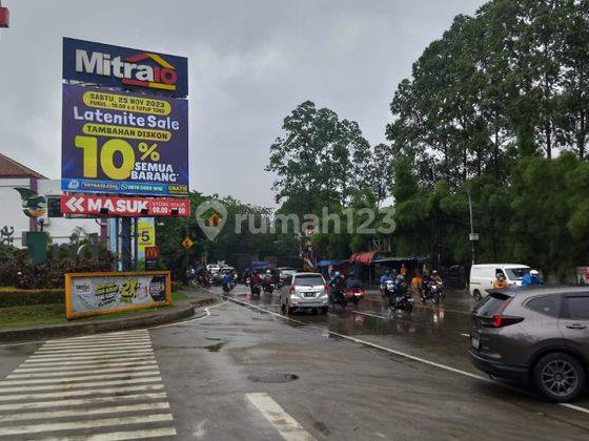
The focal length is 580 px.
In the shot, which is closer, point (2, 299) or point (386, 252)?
point (2, 299)

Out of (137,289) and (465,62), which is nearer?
(137,289)

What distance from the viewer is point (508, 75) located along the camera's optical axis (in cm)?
3694

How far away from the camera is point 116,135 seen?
2458cm

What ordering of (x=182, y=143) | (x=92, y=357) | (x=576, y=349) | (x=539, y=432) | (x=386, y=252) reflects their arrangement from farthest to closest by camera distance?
(x=386, y=252) → (x=182, y=143) → (x=92, y=357) → (x=576, y=349) → (x=539, y=432)

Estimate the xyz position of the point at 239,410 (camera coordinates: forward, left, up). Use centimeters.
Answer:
(743, 70, -242)

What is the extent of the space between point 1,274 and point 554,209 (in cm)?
2573

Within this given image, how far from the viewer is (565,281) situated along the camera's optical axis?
31.4 meters

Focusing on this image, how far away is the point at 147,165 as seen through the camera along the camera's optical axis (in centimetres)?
2536

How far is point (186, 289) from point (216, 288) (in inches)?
262

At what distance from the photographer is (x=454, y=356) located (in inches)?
462

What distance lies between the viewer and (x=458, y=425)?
22.0 ft

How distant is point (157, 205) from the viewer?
2523cm

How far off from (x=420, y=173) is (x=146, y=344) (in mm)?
39071

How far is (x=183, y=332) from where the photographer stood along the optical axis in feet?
55.8

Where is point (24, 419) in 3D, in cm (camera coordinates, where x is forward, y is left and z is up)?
(726, 336, -248)

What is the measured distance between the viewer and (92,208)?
2348 cm

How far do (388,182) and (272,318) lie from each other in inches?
1980

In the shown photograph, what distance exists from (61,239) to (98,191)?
1382 inches

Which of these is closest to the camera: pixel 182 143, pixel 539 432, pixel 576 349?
pixel 539 432

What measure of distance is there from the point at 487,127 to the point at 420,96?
9.48 meters

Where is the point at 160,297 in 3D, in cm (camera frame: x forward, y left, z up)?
(2392, 550, -317)

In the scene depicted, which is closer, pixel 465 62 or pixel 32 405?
pixel 32 405
